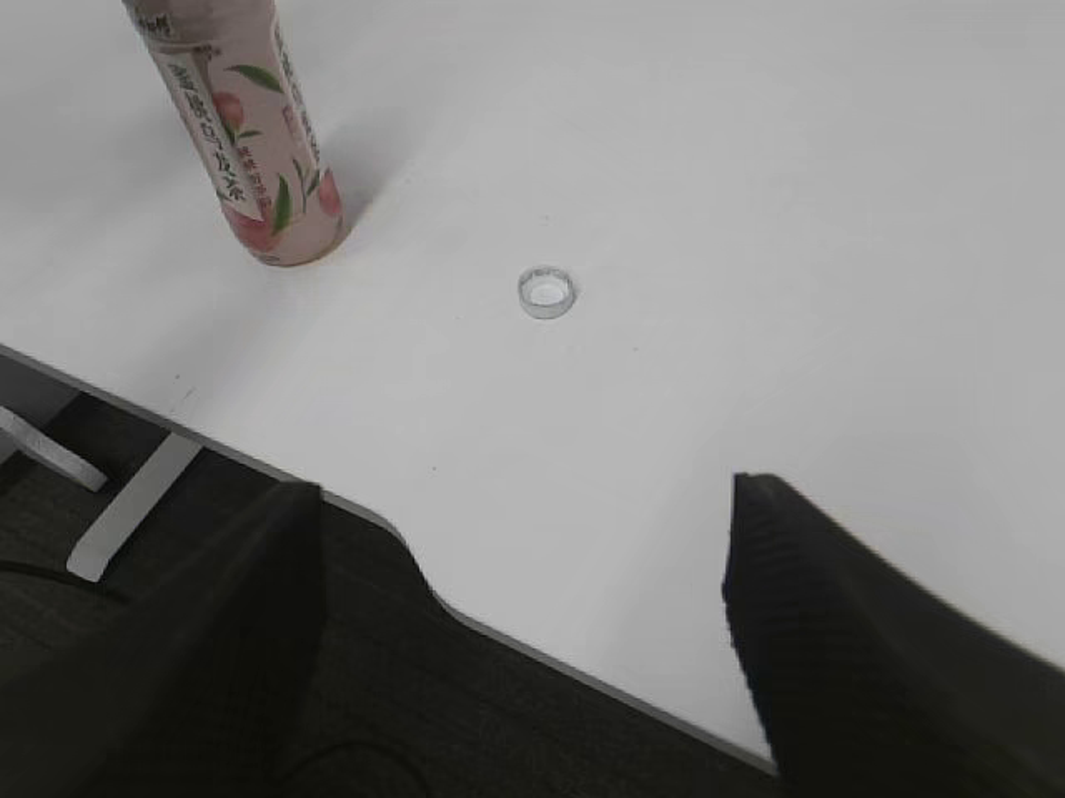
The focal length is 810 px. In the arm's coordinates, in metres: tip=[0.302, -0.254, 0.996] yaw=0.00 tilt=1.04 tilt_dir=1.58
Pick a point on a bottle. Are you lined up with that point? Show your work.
Bottle: at (220, 54)
Going straight down, the gripper lands at: (529, 785)
Error right in the picture: about -0.127 m
Error up in the picture: about 0.264 m
Picture right, in the arm's axes = (cos(yaw), sin(yaw)) = (cos(0.00), sin(0.00)) = (1.000, 0.000)
Picture up, in the arm's axes = (-sin(yaw), cos(yaw)) = (0.000, 1.000)
Move = error right * picture right + error up * picture up = -0.127 * (1.000, 0.000) + 0.264 * (0.000, 1.000) = (-0.127, 0.264) m
Target = tip + move = (0.302, -0.254) + (-0.127, 0.264) = (0.175, 0.010) m
Length of the move = sqrt((-0.127)^2 + 0.264^2) = 0.293 m
Lined up (within 0.02 m)? 0.293 >= 0.02, so no
